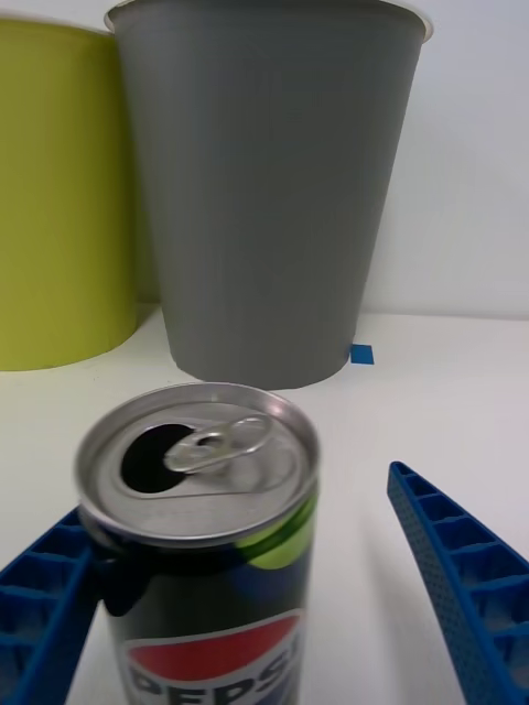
The large yellow-green tapered bin at (62, 197) appears at a camera distance of thirty centimetres.
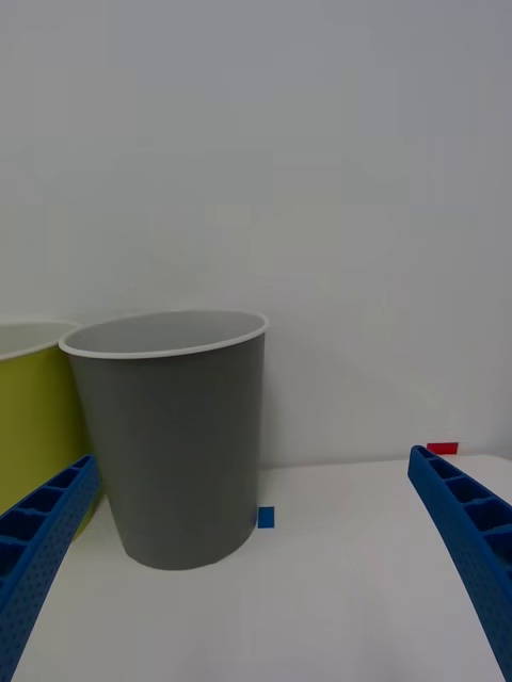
Pixel (313, 18) appears at a camera distance of forty-four centimetres.
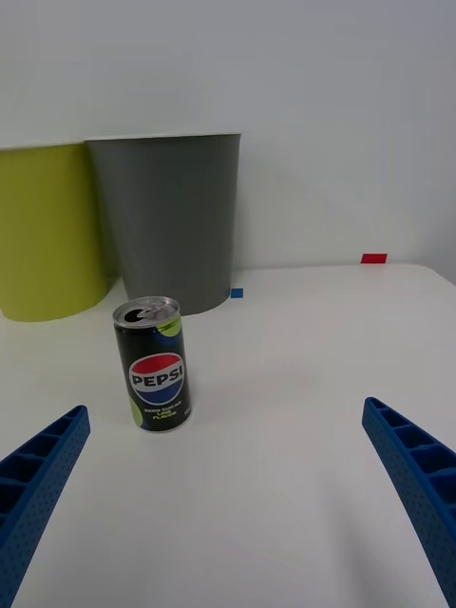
Pixel (149, 185) appears at a camera distance of forty-three centimetres.
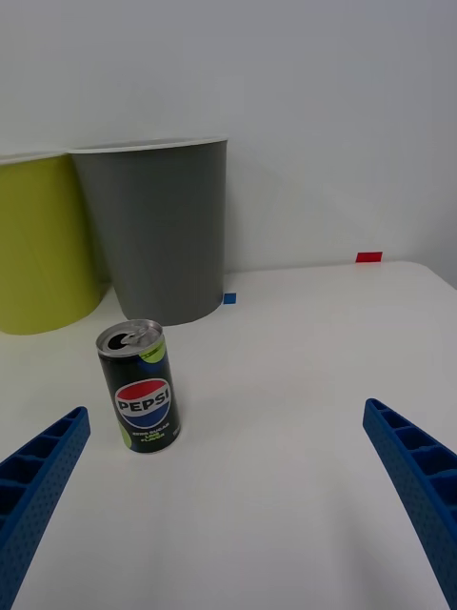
Pixel (322, 157) appears at a camera distance of fifty-eight centimetres.
